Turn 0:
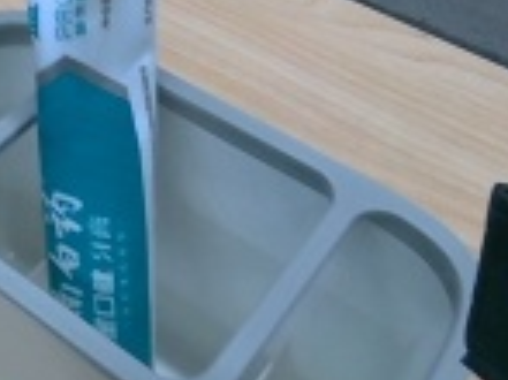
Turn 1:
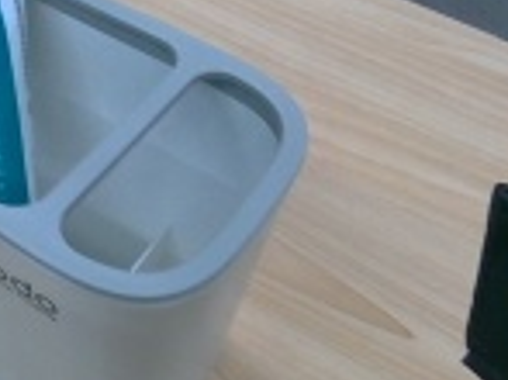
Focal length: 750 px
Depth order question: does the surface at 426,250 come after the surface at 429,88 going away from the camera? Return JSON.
{"answer": false}

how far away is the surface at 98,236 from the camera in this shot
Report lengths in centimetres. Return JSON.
{"answer_cm": 26.3}

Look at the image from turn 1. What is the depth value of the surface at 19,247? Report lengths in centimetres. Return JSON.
{"answer_cm": 15.0}

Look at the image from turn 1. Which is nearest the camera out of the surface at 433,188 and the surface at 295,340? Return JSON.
{"answer": "surface at 295,340"}

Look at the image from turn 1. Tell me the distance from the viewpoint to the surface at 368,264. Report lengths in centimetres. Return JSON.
{"answer_cm": 30.4}

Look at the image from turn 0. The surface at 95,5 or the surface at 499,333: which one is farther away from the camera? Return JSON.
{"answer": "surface at 95,5"}

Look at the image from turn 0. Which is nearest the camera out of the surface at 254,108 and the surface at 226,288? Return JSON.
{"answer": "surface at 226,288"}

